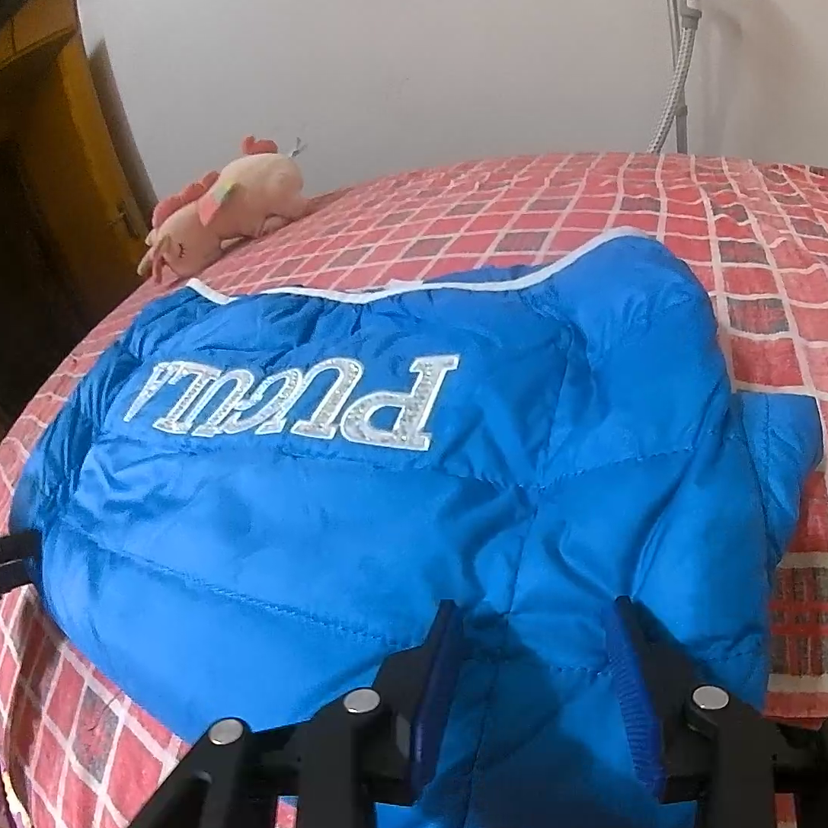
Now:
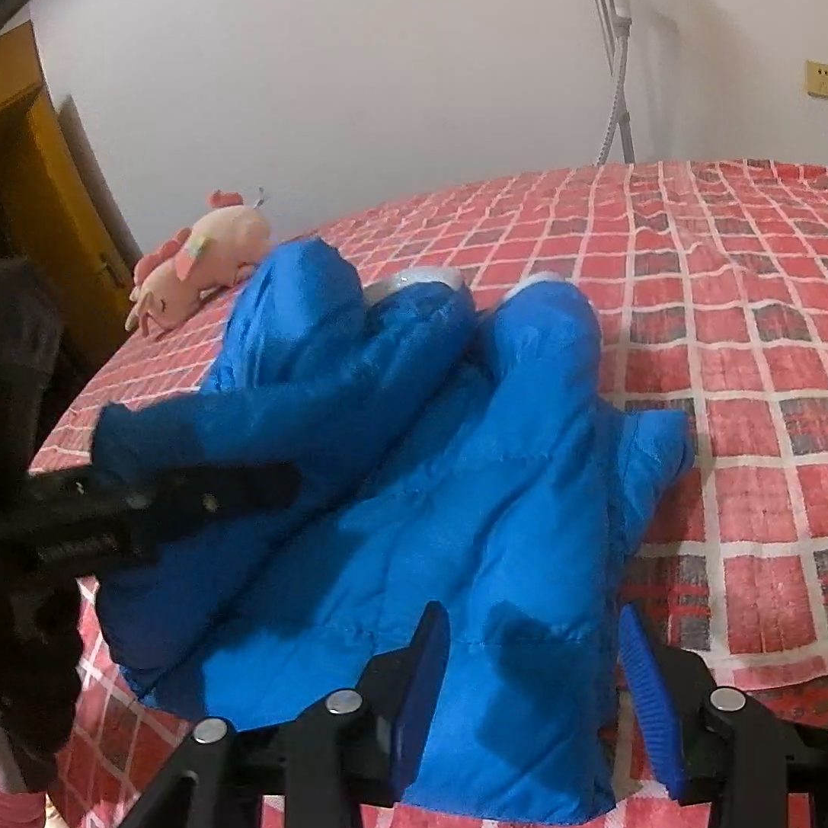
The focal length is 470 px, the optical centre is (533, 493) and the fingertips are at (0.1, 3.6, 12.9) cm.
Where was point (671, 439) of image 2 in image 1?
[808, 428]
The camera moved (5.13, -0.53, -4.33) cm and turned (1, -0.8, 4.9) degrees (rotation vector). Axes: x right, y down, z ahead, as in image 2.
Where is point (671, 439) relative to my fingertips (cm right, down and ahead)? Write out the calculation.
Same point in image 1: (808, 428)
Lens distortion: too large to triangulate
Depth ≈ 20.3 cm
Right of the camera ≈ 6.2 cm
Down from the camera ≈ -2.4 cm
From the fingertips = (right, down, depth) − fingertips = (6.2, -2.4, 20.3) − (0.1, 3.6, 12.9) = (6.1, -6.0, 7.4) cm
Between the fingers? no
